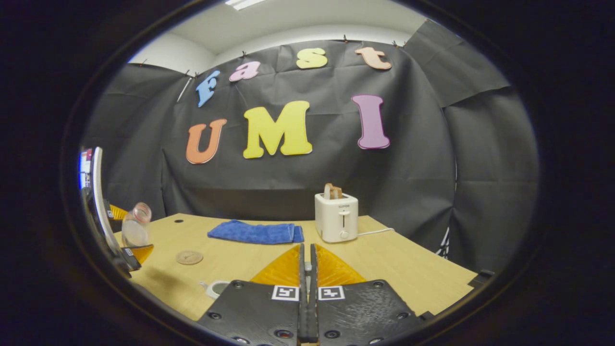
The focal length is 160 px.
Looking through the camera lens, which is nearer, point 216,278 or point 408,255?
point 216,278

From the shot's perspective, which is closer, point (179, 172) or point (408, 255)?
point (408, 255)

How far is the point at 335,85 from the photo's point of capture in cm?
64.4

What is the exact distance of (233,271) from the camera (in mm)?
314

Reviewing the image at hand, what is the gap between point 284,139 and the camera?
0.721 meters

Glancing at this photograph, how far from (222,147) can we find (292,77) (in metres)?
0.589

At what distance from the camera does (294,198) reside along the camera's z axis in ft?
2.470

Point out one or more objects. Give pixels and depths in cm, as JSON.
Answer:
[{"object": "folded blue cloth", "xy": [252, 232], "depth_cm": 57.8}]

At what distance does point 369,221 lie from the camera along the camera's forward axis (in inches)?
27.37

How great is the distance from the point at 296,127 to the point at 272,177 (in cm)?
29.4

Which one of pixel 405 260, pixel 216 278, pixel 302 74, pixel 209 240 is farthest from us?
pixel 302 74

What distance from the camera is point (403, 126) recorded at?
0.593m

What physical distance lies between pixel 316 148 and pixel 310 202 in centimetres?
29.0

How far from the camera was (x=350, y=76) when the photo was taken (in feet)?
2.013

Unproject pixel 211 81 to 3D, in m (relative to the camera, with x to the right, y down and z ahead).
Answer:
(-0.660, -0.849, 0.720)

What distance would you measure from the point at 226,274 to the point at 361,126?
0.797m

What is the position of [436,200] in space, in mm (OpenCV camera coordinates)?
(644, 73, 571)

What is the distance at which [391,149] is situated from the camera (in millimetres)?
637
